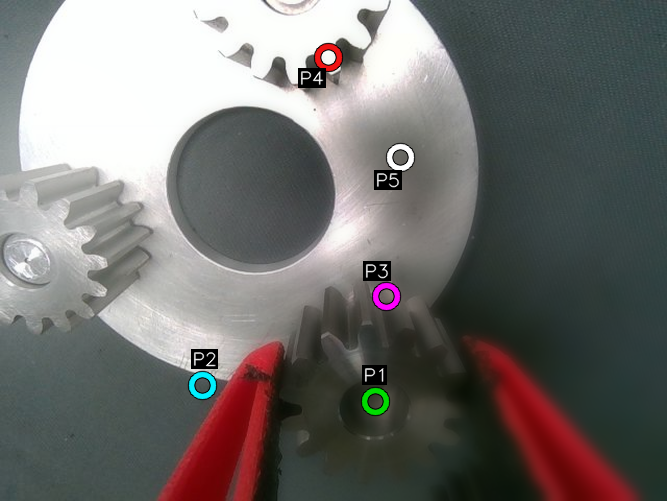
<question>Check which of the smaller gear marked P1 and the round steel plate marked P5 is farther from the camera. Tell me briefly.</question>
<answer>The farther one is the round steel plate.</answer>
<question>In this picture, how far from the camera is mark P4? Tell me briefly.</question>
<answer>Mark P4 sits about 84 mm away.</answer>
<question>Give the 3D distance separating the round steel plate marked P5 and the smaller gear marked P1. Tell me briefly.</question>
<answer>Around 68 mm, point to point.</answer>
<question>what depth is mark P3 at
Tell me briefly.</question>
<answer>Maybe 95 mm.</answer>
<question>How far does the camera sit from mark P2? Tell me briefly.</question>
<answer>It's about 146 mm away.</answer>
